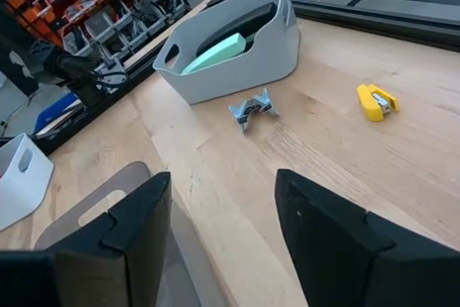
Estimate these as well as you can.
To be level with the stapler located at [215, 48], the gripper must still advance 387 millimeters.
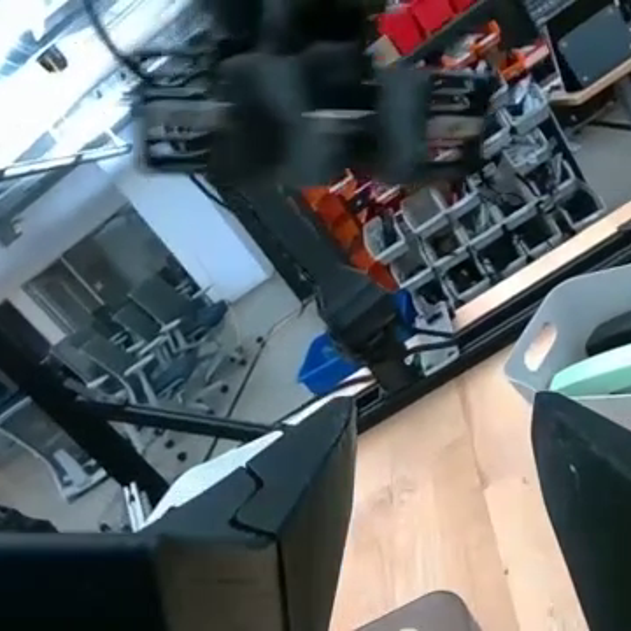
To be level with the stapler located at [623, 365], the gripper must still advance 295 millimeters.
